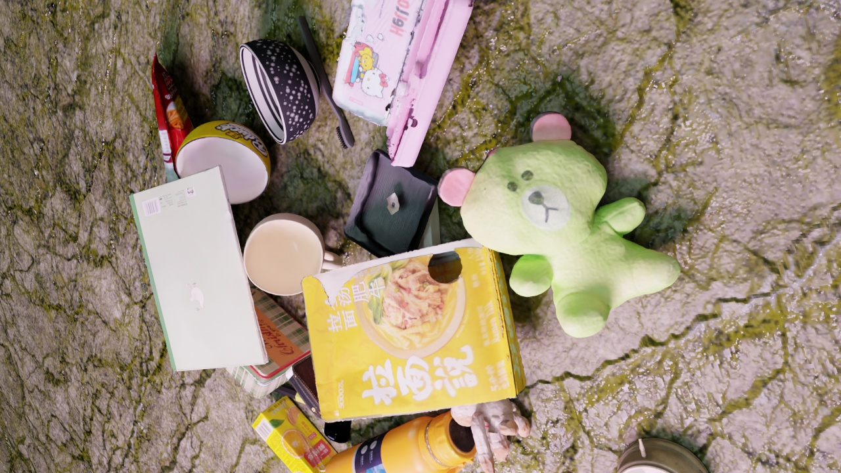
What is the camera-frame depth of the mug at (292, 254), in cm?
76.8
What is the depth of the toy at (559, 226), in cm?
56.5
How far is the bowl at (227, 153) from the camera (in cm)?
79.4
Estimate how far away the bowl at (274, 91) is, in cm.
71.3
